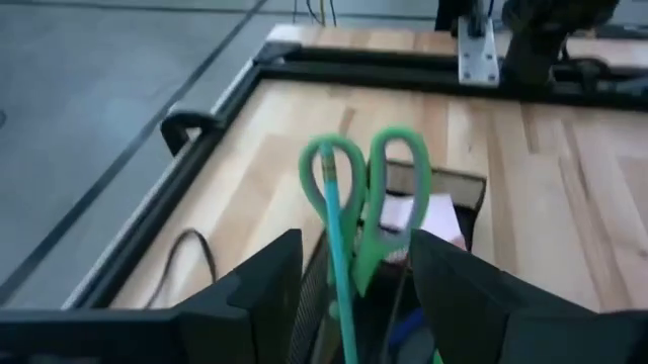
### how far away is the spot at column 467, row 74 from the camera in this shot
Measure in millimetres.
~445 millimetres

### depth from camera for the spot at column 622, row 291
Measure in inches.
~10.6 inches

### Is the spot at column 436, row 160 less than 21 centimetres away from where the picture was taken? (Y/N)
N

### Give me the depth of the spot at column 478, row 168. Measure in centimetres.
~36.6 centimetres

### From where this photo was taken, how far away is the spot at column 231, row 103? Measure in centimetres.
~45.4 centimetres

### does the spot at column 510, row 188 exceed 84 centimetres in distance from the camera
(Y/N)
N

